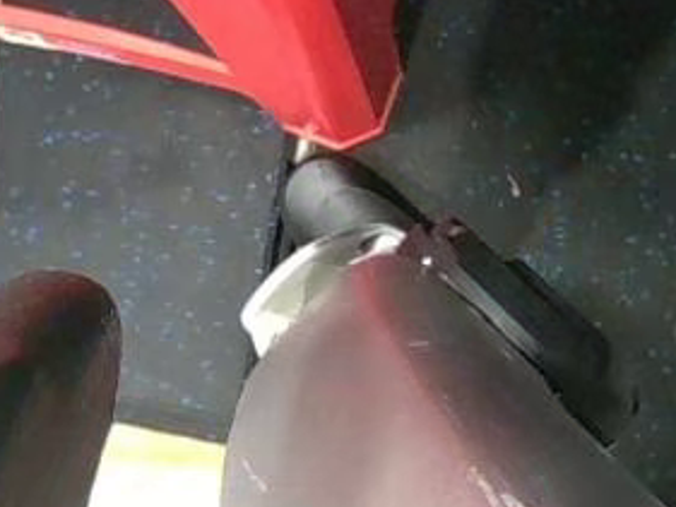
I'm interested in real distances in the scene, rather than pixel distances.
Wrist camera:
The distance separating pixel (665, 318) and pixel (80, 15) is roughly 432 millimetres.
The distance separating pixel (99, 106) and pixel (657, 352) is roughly 404 millimetres.
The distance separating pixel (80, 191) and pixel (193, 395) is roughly 156 millimetres.
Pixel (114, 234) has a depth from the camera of 654 millimetres.
